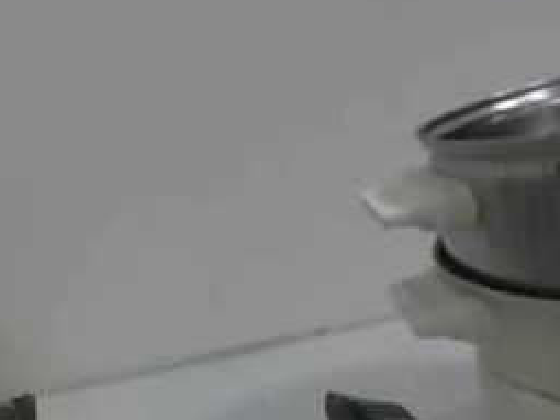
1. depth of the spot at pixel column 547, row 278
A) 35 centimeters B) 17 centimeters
A
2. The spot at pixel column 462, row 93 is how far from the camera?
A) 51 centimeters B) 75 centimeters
B
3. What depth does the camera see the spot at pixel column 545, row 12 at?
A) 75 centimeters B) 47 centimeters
A
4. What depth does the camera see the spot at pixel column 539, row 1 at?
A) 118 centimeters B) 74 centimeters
B
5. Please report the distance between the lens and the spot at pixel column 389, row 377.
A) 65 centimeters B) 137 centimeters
A
